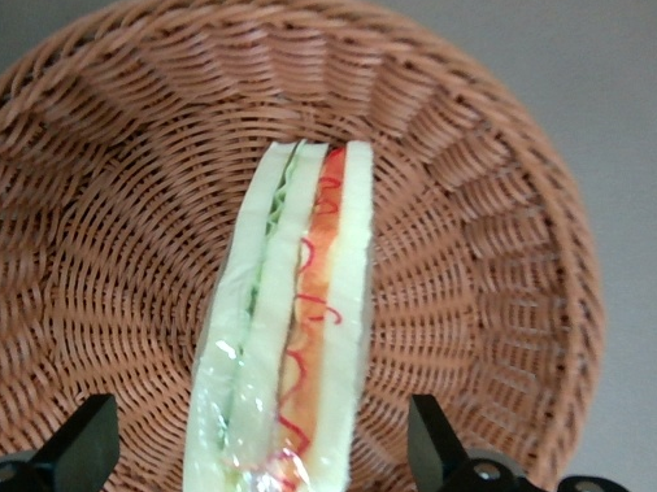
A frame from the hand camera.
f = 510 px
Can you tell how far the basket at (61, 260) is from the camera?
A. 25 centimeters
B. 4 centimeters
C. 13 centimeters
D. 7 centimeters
A. 25 centimeters
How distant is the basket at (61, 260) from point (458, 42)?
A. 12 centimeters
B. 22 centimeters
B. 22 centimeters
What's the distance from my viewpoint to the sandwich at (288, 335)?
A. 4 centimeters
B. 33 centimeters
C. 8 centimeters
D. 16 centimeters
D. 16 centimeters
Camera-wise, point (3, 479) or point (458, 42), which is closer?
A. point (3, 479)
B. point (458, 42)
A. point (3, 479)
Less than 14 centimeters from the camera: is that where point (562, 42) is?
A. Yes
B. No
B. No
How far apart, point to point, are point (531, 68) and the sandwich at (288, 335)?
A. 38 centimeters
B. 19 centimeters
B. 19 centimeters
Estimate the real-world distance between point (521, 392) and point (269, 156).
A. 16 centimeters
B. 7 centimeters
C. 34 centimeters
A. 16 centimeters
